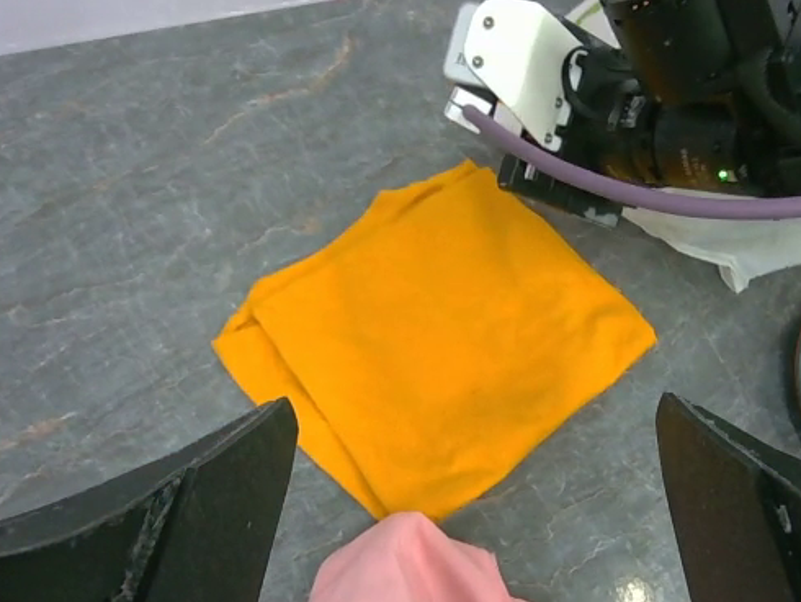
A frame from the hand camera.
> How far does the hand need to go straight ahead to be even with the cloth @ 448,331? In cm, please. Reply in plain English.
Moving straight along its axis, the tool tip reaches the level of the cloth @ 448,331 after 22.5 cm.
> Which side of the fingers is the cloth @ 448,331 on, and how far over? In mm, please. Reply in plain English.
I need to move sideways to line up with the cloth @ 448,331, and the move is 23 mm to the left.
